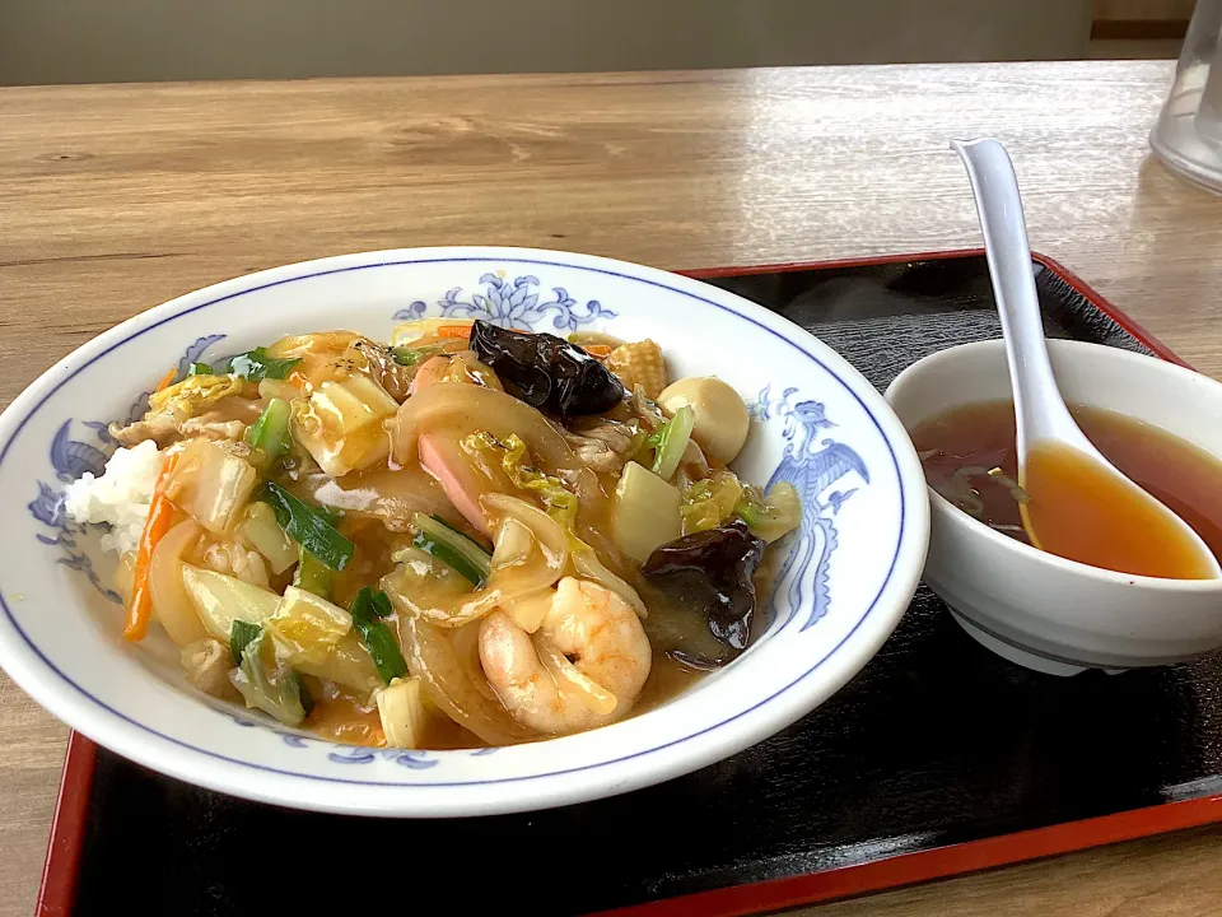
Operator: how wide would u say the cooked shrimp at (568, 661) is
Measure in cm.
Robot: 3.9 cm.
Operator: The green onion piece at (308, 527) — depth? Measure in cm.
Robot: 36.3 cm.
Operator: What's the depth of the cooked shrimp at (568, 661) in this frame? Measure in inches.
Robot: 13.5 in.
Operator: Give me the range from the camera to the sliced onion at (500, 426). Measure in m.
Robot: 0.380 m.
